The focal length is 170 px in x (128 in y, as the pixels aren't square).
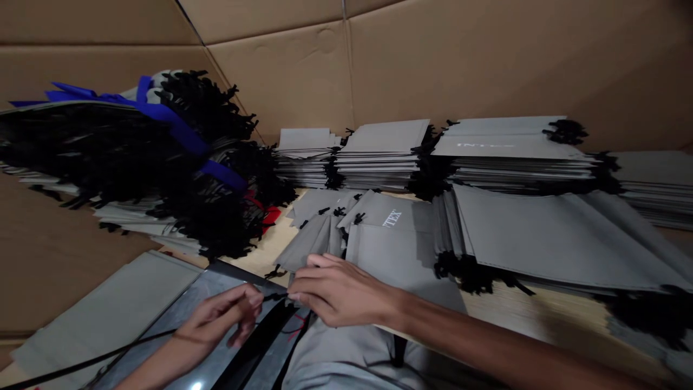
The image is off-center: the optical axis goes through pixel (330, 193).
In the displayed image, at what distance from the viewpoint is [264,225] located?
0.417 m

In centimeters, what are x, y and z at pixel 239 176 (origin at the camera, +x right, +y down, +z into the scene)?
(-18.1, -4.4, 33.7)

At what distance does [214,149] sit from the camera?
286 mm

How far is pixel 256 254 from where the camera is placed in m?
0.359

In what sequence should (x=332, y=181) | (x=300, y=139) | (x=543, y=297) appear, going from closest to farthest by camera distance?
(x=543, y=297) < (x=332, y=181) < (x=300, y=139)

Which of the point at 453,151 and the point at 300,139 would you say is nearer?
the point at 453,151

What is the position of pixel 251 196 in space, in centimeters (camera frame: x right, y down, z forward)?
(-17.7, 1.1, 38.2)

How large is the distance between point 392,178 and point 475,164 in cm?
15.0

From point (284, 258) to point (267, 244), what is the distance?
0.277 ft

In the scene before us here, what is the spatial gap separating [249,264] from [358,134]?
0.502 meters

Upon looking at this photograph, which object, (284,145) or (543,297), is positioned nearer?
(543,297)

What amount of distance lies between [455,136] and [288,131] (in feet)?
1.597

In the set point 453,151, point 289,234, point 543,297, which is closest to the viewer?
point 543,297

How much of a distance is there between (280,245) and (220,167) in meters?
0.238

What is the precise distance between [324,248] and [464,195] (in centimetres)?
27.7

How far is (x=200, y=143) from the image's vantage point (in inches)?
10.24

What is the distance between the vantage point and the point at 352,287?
0.705 ft

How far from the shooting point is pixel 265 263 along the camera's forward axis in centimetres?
33.9

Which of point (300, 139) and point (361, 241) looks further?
point (300, 139)

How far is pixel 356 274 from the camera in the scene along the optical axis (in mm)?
246

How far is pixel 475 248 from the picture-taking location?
0.219 metres

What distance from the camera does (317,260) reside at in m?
0.262

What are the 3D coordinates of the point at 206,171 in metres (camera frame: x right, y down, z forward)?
(-0.206, -0.049, 0.283)
